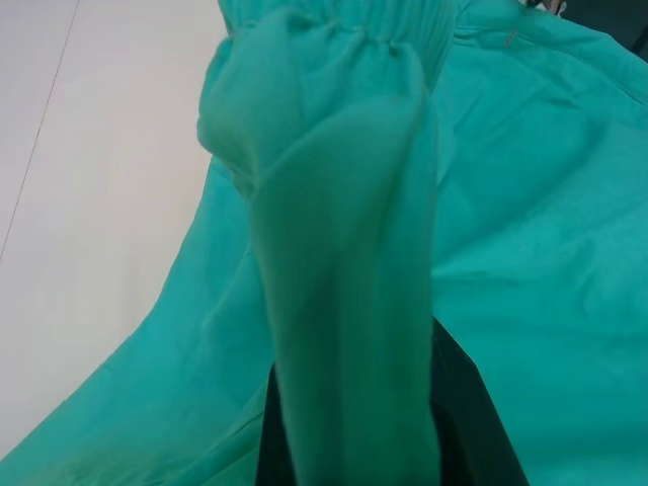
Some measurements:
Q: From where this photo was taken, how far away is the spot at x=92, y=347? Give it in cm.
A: It's 20.2 cm away.
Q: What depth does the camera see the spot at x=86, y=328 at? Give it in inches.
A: It's about 8.2 in away.
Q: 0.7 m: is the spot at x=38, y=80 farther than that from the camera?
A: no
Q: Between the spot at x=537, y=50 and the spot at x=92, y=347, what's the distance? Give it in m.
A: About 0.259 m, straight-line.
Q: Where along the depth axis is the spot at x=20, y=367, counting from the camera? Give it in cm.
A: It's about 20.8 cm away.
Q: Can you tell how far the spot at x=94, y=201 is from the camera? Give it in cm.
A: Somewhere near 25.4 cm.
